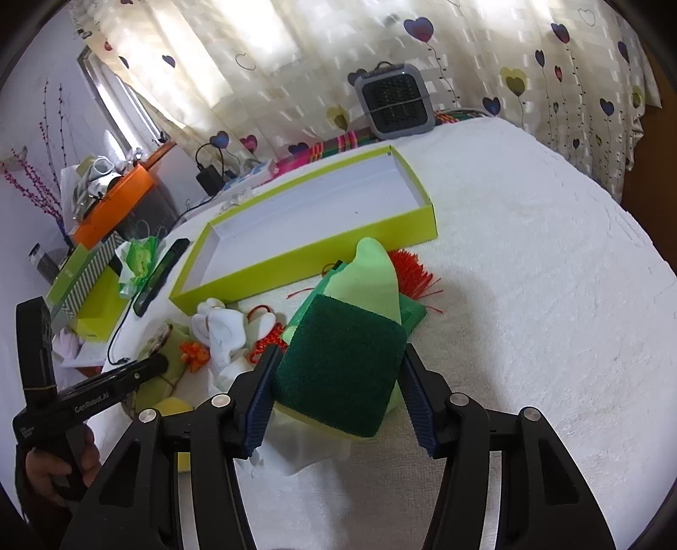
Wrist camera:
the spot at (370, 343) z distance from camera ... 10.4 centimetres
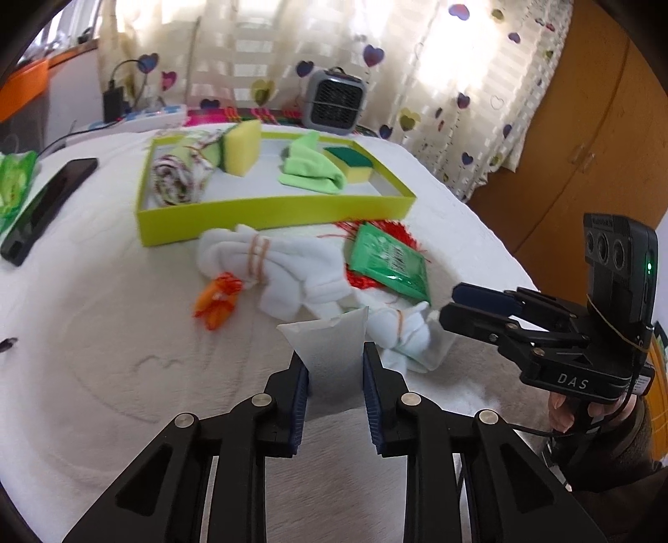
the spot at (283, 437) z distance from camera ... 6.7 centimetres
